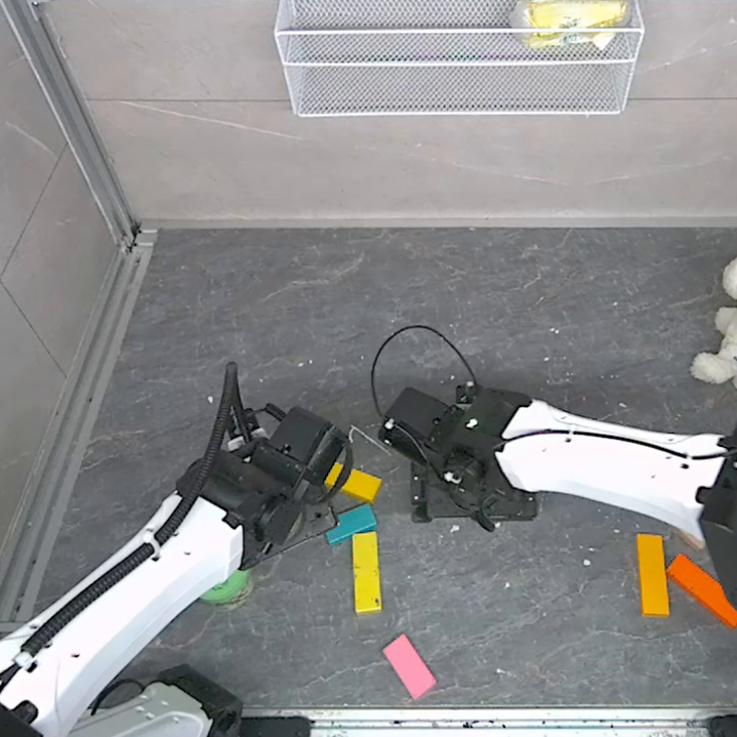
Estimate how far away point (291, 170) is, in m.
1.179
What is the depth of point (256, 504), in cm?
57.2
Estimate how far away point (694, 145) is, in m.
1.152
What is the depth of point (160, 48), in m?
1.027
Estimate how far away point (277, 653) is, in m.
0.821
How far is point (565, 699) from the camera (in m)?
0.788
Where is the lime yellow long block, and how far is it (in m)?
(366, 565), 0.875 m
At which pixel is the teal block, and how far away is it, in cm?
(361, 521), 91.1 cm
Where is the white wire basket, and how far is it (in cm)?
(510, 47), 91.1 cm
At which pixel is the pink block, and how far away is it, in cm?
(420, 680), 79.3 cm
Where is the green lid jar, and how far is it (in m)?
(237, 584), 0.829 m
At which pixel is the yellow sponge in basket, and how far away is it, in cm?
(551, 22), 86.6 cm
